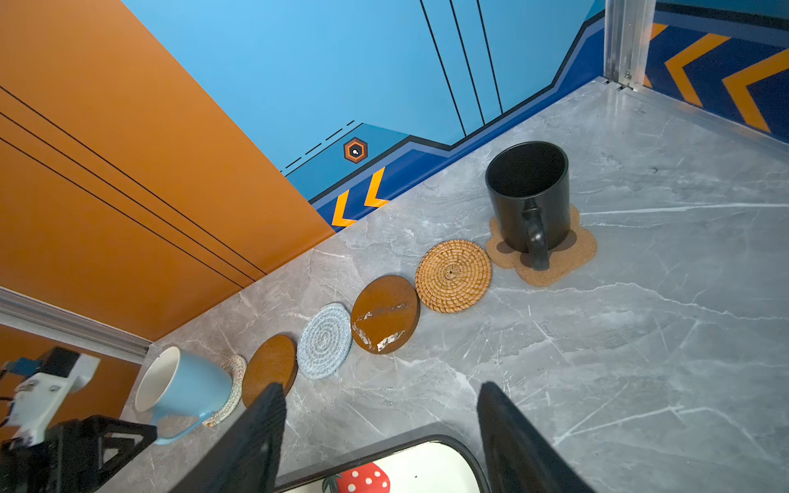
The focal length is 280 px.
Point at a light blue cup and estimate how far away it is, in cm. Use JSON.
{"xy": [185, 385], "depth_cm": 39.8}
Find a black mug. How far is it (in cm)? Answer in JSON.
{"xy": [527, 177], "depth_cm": 33.9}
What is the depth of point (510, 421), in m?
0.075
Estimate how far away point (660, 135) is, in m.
0.354
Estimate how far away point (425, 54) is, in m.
0.425
